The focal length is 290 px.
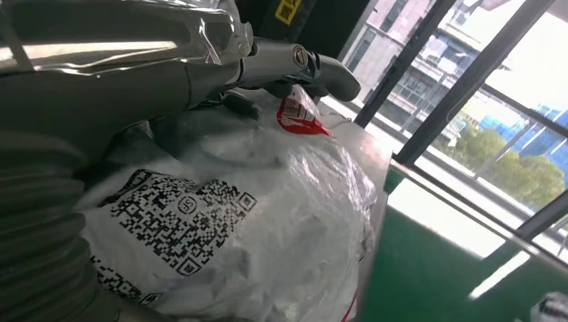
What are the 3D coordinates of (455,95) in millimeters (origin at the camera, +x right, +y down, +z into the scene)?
(714, -285, 1200)

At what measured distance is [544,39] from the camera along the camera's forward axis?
1.084 meters

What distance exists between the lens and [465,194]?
1328 millimetres

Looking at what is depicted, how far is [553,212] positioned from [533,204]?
0.283 ft

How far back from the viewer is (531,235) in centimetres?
117.7

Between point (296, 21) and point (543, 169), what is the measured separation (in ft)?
4.587

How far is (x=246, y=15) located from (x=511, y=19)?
1248mm

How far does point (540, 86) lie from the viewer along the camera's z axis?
111.6cm

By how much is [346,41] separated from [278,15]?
0.072 m

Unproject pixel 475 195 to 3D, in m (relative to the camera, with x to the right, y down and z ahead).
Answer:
(0.873, 0.146, 1.311)

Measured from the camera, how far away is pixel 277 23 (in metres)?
0.275

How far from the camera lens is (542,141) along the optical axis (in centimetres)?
115.8

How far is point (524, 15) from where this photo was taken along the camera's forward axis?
1.059 m

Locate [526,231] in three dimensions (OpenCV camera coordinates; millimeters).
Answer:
(1005, 283, 1188)

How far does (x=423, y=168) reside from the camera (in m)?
1.387

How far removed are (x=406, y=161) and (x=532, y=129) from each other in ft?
1.619

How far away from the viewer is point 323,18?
0.840 ft
